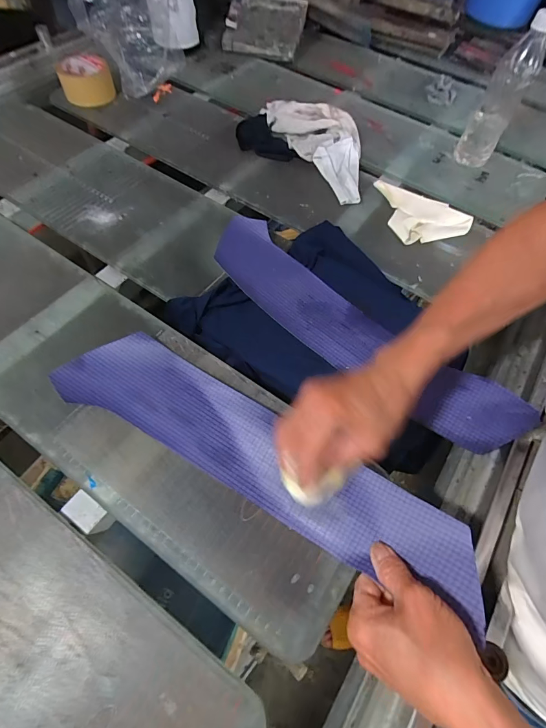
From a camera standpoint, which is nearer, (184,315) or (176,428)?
(176,428)

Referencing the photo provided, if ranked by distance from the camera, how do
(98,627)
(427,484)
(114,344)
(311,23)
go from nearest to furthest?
1. (98,627)
2. (114,344)
3. (427,484)
4. (311,23)

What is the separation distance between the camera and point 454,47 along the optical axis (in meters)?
0.82

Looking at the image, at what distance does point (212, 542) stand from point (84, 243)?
0.44 meters

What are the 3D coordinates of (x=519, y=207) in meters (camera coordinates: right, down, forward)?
(0.396, -0.252, 0.579)

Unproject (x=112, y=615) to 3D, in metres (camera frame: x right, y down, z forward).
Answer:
(-0.135, 0.213, 0.304)

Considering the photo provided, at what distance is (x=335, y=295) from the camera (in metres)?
0.48

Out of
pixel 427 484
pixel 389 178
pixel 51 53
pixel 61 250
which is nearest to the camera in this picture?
pixel 427 484

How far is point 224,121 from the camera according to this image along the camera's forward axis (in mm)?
674

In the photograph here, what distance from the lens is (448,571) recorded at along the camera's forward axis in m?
0.28

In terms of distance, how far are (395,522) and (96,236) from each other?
0.53 meters

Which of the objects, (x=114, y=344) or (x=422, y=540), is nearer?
(x=422, y=540)

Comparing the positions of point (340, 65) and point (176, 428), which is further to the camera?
point (340, 65)

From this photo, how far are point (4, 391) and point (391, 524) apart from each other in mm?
422

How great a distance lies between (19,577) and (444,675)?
13.28 inches

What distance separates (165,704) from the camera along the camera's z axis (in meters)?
0.28

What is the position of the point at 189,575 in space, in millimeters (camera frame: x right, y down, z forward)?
(-76, 191, 326)

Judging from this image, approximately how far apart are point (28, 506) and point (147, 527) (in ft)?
0.38

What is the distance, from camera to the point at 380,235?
54.5 cm

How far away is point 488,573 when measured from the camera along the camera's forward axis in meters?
0.32

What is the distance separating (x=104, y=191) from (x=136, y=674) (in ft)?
2.01

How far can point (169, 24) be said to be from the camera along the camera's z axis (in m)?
0.73

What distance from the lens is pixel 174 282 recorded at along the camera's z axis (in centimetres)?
48.7
